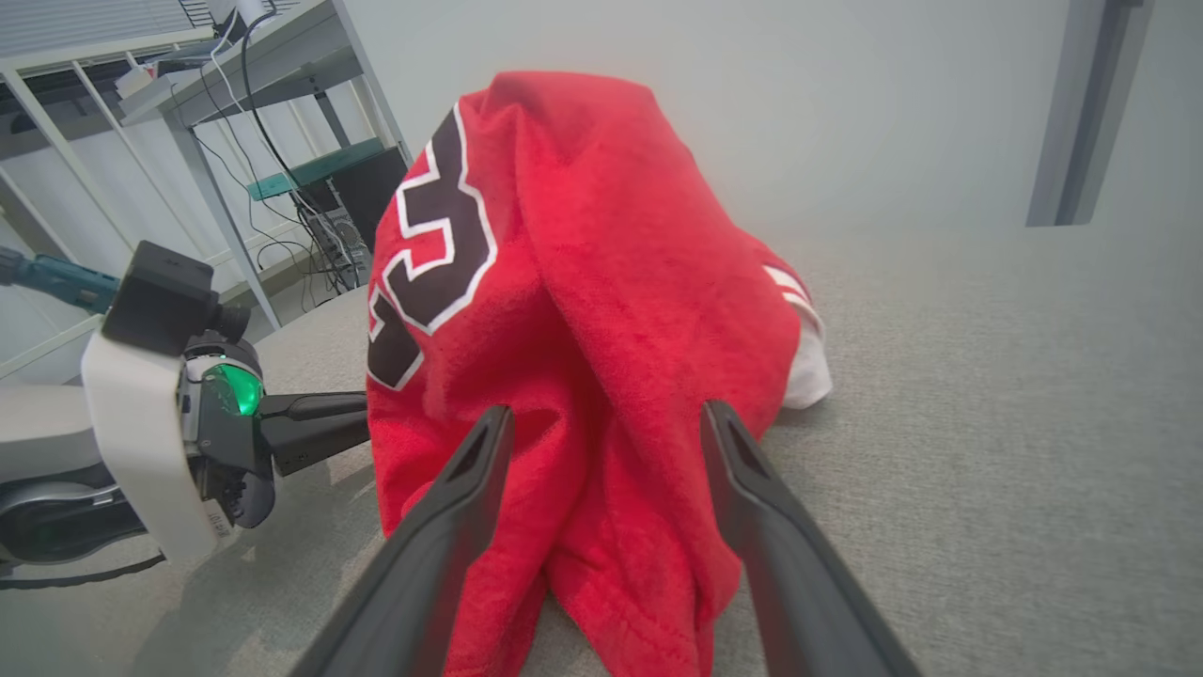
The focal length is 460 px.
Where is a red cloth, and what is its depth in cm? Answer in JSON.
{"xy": [624, 321], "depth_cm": 11.4}
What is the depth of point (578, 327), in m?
0.11
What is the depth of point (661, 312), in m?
0.12
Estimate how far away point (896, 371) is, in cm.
22.0
